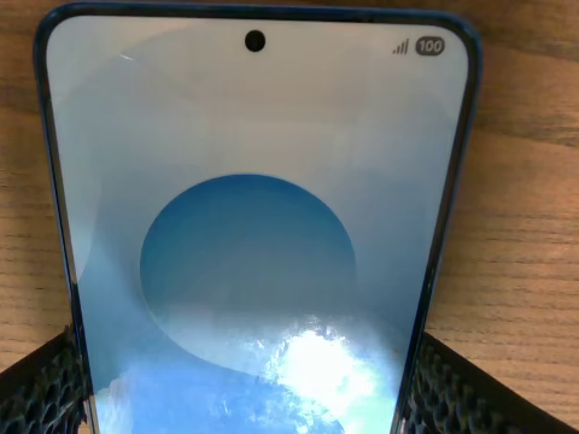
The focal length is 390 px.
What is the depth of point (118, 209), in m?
0.07
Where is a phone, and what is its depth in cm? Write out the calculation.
Position in the image: (257, 125)
Edge pixels: (58, 218), (446, 218)
Span in pixels = 446 − 58 = 388 px
Real span ≈ 7.5 cm
Depth = focal length × real span / span in pixels = 390 × 7.5 / 388 = 7.5 cm
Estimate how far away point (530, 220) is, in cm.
8.3
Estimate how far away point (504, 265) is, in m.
0.09
